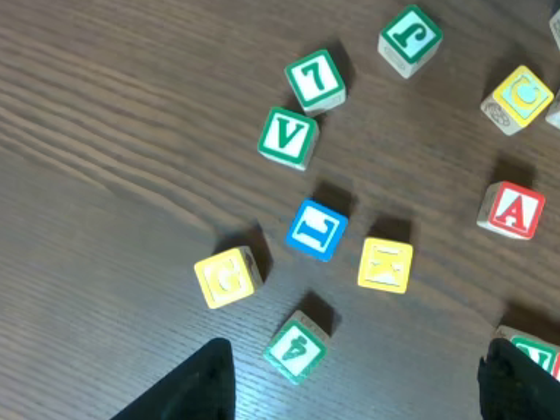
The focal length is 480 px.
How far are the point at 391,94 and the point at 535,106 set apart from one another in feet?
0.31

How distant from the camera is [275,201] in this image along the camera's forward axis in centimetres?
33.0

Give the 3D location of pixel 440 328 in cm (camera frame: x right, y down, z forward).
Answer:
(10.9, 8.0, 31.0)

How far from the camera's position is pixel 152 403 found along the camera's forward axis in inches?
2.82

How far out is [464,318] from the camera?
12.10 inches

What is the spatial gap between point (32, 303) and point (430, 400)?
0.913 feet

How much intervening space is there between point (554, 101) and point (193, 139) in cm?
25.0

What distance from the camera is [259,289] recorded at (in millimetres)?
330

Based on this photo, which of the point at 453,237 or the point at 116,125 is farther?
the point at 116,125

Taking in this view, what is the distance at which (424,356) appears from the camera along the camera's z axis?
31.1 cm

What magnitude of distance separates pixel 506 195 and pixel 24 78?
0.34 m

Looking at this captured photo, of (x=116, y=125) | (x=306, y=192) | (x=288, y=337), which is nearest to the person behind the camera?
(x=288, y=337)

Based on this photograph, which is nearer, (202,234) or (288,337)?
(288,337)

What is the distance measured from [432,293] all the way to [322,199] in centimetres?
9.8

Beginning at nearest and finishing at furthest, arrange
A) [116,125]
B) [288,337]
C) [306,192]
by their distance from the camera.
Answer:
[288,337]
[306,192]
[116,125]

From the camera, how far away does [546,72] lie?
0.30 m

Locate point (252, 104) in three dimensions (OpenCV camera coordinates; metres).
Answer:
(-0.018, -0.073, 0.335)

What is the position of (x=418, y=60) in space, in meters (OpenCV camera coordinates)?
(0.089, -0.096, 0.293)

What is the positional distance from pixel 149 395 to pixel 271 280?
25.6 centimetres

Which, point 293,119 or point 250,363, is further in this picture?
point 250,363

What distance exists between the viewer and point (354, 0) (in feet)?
1.07

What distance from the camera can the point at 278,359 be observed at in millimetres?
296

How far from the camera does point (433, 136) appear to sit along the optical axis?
0.31 metres
